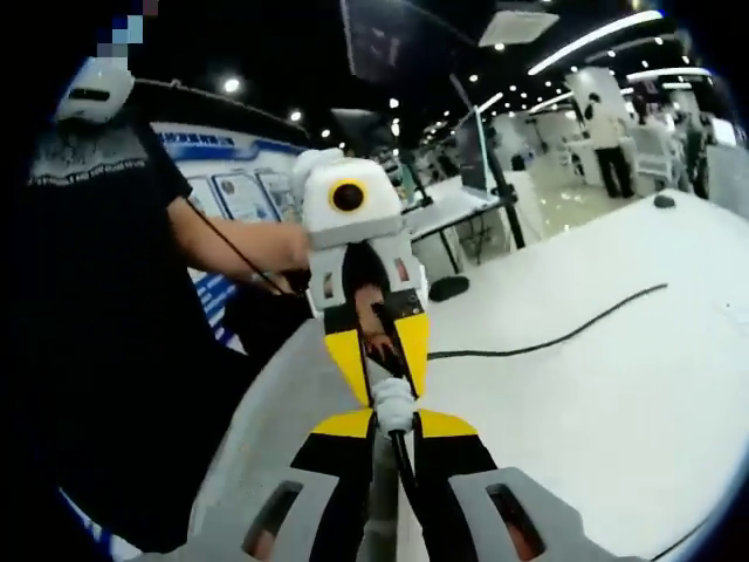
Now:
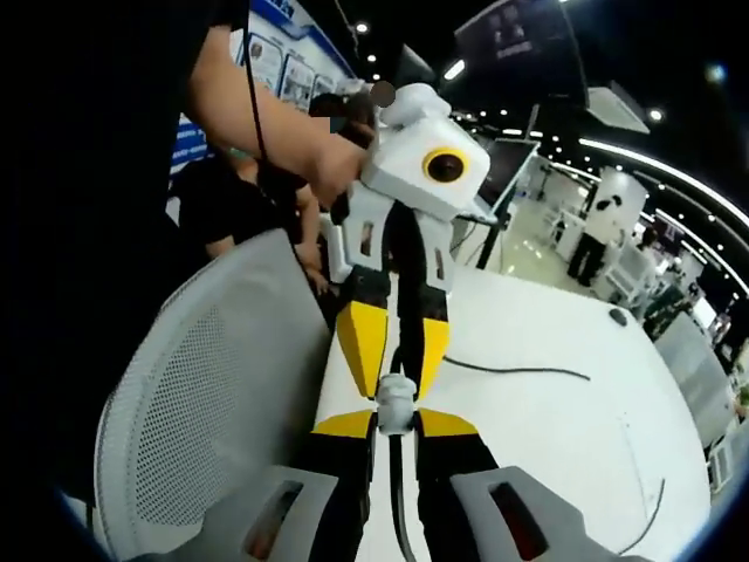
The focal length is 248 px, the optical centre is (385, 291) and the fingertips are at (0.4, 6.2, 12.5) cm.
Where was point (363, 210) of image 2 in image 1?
[321, 267]
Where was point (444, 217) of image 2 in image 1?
[387, 231]
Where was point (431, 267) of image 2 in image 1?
[393, 276]
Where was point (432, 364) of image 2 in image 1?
[418, 358]
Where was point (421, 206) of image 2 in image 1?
[365, 235]
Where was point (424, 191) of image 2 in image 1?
[353, 224]
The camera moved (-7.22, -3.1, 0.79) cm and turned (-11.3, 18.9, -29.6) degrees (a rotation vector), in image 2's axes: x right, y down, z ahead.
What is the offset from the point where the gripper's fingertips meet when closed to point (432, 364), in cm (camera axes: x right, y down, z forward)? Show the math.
Same point in image 1: (418, 358)
Lens distortion: small
Corrected for the turn = (418, 358) rotated by (11.3, -18.9, 29.6) degrees = (314, 297)
Shift in x = 314 - 432 = -118 px
Pixels from centre = 314 - 385 = -71 px
Depth = (focal length * move right - pixels from centre * move ahead) / shift = (248 * (-7.22) - (-71) * 0.79) / (-118) = (-1790.56 - (-56.09)) / (-118) = -1734.47 / (-118) = 14.7 cm
Right of the camera ~ 2.9 cm
Down from the camera ~ 4.5 cm
Offset = (right, down, depth) - fingertips = (2.9, 4.5, 14.7) - (0.4, 6.2, 12.5) = (2.5, -1.7, 2.2) cm
Between the fingers? no
